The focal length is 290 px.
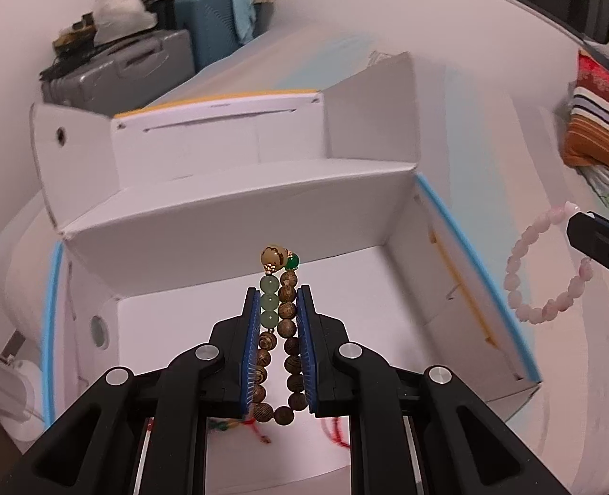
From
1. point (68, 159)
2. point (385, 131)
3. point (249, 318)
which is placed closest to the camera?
point (249, 318)

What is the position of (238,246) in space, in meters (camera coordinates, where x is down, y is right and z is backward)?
(-0.001, -0.061, -0.270)

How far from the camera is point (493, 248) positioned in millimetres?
378

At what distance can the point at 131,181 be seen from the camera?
378 millimetres

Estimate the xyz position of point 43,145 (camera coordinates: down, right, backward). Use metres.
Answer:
(-0.084, -0.220, -0.163)

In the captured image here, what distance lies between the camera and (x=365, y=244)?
13.46 inches

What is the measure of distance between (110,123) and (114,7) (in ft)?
1.659

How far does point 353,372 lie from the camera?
0.072 meters

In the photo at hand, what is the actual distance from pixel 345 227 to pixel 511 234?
32.6cm

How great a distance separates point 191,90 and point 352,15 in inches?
30.57

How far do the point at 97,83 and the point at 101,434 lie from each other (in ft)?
2.415

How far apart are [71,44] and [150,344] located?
0.787 meters

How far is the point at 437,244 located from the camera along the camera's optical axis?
0.836 ft

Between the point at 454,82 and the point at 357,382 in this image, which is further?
the point at 454,82

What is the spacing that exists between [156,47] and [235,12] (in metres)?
0.389

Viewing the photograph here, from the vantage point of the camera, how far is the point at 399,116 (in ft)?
0.891

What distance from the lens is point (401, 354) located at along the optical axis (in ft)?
0.900

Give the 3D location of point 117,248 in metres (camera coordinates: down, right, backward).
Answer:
(0.003, -0.162, -0.217)

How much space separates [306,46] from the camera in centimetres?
84.7

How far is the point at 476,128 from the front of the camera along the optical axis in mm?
644

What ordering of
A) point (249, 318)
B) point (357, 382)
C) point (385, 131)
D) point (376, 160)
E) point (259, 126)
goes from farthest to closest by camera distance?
point (259, 126) → point (376, 160) → point (385, 131) → point (249, 318) → point (357, 382)

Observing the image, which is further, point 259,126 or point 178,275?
point 259,126

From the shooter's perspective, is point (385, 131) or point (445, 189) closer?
point (385, 131)
